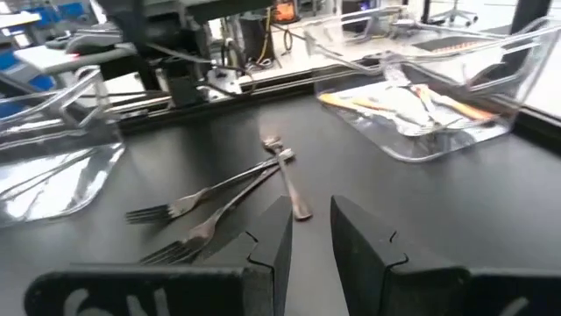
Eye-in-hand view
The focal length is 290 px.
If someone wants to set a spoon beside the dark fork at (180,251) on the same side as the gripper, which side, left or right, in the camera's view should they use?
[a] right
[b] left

a

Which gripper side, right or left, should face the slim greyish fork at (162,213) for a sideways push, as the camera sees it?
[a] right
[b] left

b

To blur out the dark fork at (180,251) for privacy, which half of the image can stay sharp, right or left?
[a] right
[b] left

a

